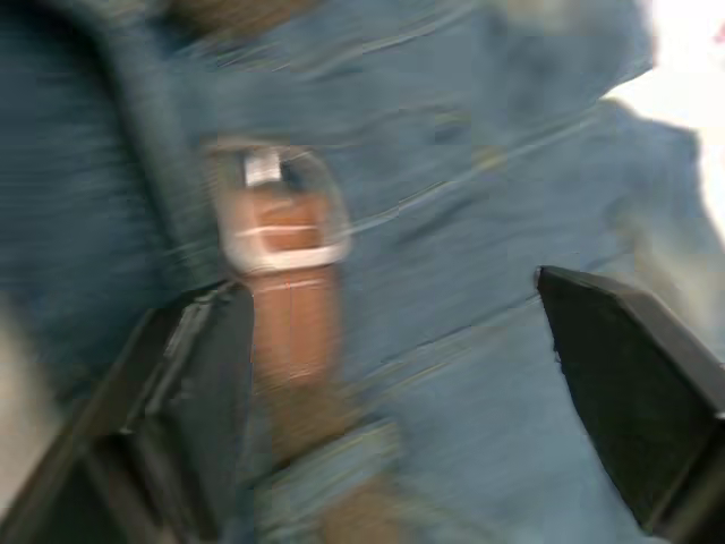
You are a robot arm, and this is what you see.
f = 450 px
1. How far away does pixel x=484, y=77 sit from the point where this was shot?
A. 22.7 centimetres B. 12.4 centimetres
A
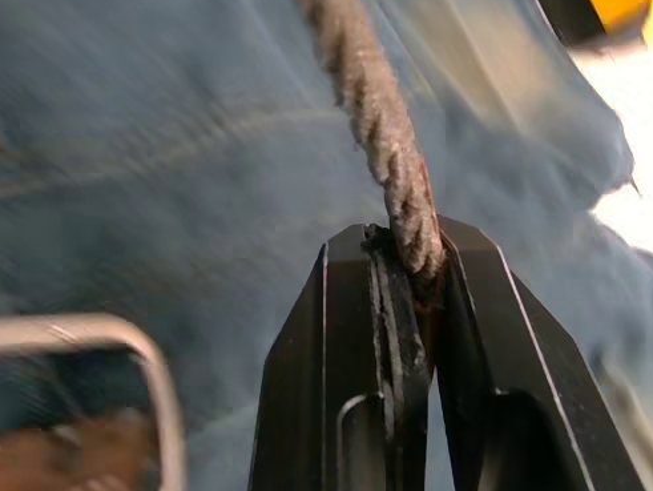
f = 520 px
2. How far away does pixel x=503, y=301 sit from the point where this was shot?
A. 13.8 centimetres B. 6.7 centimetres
B
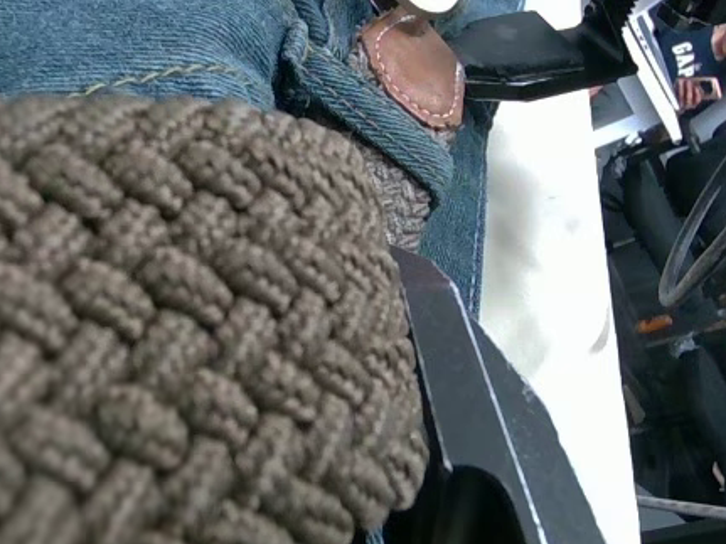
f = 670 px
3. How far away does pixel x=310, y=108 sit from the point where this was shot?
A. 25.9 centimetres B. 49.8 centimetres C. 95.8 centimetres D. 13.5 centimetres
D
